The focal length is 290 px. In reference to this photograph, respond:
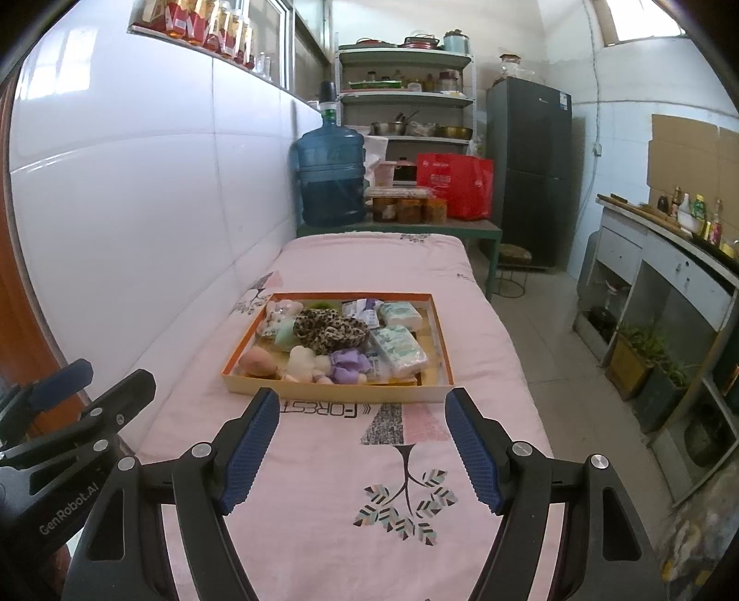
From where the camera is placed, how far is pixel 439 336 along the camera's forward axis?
41.1 cm

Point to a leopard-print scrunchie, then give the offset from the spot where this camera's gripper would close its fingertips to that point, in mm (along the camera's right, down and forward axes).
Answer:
(330, 328), offset (-45, -20, 239)

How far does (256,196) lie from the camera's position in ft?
2.238

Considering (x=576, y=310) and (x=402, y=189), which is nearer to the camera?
(x=402, y=189)

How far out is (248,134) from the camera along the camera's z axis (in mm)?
583

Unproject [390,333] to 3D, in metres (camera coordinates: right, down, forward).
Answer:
(0.036, 0.024, 0.385)

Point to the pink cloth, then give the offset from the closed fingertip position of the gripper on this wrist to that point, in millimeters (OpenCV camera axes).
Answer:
(370, 486), offset (4, 132, 119)

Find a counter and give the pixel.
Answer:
(670, 259)

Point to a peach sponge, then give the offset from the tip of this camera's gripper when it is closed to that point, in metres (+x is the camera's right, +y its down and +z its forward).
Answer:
[257,359], offset (-0.144, 0.022, 0.232)

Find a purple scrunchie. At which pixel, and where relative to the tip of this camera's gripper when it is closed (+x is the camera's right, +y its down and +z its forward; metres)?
(348, 363), offset (-0.022, 0.022, 0.219)

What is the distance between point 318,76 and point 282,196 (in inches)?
61.89

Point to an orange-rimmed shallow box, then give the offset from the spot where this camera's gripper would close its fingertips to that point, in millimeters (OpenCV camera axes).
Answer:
(342, 393), offset (-28, 56, 203)

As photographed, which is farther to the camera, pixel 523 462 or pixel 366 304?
pixel 366 304

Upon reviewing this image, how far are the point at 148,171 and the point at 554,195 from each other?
2.333 m

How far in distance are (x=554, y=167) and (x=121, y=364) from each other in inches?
95.51

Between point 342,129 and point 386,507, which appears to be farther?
point 342,129

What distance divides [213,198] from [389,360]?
46.5cm

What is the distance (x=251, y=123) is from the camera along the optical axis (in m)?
0.583

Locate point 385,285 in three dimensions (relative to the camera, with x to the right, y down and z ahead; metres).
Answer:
(0.046, -0.067, 0.611)

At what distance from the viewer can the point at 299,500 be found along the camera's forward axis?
0.233 meters

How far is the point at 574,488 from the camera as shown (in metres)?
0.057

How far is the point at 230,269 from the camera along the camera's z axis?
57.9cm

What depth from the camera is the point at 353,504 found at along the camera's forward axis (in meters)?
0.231
